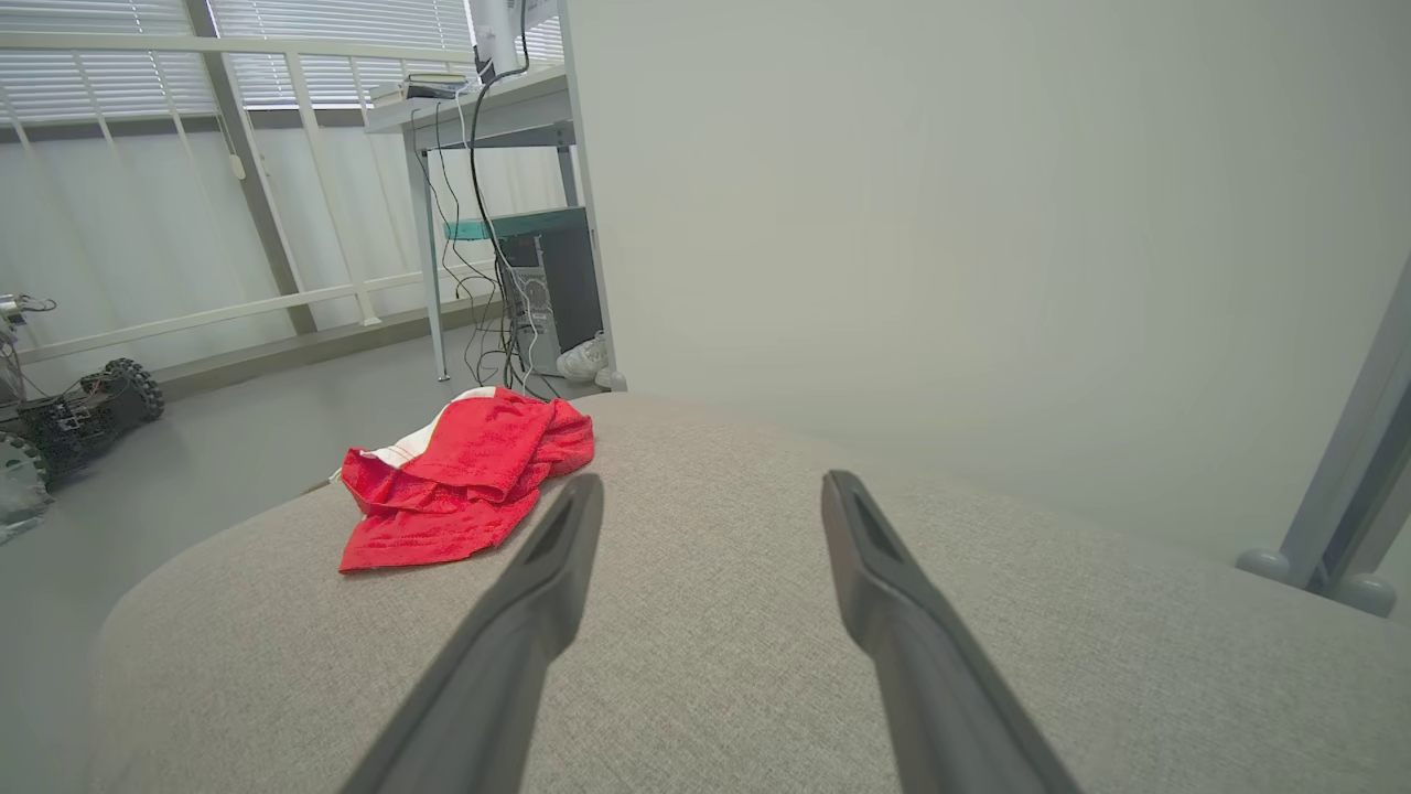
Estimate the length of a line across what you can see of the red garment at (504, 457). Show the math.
True span ≈ 18.4 cm
Edges: (353, 531), (588, 417)
Apparent span = √((588 - 353)² + (531 - 417)²) = 261 px
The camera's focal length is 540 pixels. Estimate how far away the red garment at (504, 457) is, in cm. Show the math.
Depth = focal length · true span / apparent span = 540 · 18.4 / 261 = 38.1 cm
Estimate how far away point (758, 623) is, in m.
0.261
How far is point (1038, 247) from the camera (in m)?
0.528
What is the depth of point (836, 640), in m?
0.248
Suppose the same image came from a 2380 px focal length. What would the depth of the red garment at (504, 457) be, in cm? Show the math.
Depth = focal length · true span / apparent span = 2380 · 18.4 / 261 = 167.8 cm
